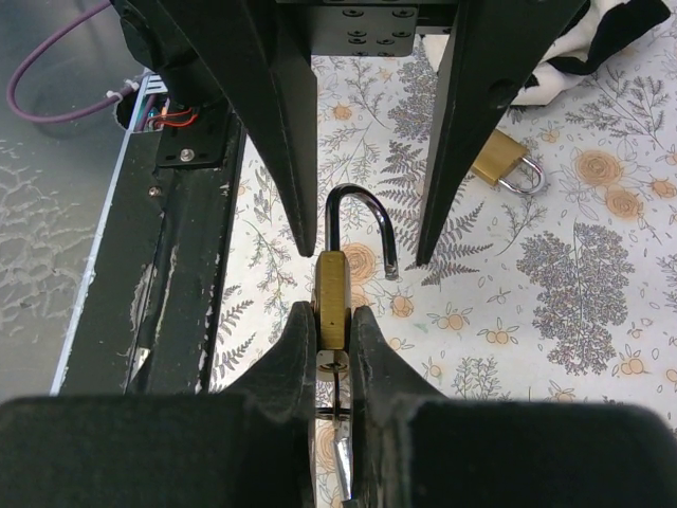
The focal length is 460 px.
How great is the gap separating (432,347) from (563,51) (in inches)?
11.51

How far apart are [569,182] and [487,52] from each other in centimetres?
34.6

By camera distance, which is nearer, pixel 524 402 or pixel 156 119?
pixel 524 402

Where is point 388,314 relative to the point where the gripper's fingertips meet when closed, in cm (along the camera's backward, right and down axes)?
(-22.3, 4.1, 3.0)

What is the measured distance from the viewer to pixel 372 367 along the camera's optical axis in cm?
9.1

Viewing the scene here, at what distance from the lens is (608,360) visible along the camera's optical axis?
0.336m

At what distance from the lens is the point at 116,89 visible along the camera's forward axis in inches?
21.00

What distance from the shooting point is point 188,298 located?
1.313 feet

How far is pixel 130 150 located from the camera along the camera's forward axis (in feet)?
1.587

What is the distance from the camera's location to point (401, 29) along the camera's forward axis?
0.150 meters

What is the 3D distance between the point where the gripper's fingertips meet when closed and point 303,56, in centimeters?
9.0

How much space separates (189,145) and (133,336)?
0.201 m

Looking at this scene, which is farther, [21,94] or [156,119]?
[21,94]

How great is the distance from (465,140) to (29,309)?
0.430 metres

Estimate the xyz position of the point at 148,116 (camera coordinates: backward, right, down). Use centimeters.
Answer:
(-50.7, -21.1, -15.2)

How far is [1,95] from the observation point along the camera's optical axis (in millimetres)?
553

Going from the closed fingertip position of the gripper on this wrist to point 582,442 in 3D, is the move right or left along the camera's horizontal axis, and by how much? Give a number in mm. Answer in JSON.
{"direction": "right", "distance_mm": 18}

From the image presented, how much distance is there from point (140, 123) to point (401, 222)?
1.033ft

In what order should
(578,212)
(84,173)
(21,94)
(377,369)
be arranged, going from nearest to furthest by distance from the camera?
(377,369) → (578,212) → (84,173) → (21,94)

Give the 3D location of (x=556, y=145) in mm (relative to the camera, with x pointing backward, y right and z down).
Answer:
(-426, 204, -101)

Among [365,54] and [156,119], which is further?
[156,119]

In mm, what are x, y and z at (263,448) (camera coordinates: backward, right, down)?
(-36, -6, 16)

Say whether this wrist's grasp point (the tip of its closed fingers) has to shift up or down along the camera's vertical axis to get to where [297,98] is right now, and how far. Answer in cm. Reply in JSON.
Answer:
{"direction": "up", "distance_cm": 7.0}

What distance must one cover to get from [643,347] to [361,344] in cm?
32.5

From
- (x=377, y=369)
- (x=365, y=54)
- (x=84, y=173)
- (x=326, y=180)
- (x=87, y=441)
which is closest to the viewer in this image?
(x=87, y=441)

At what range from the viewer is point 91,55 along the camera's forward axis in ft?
1.859

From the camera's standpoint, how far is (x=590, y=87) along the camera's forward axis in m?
0.453
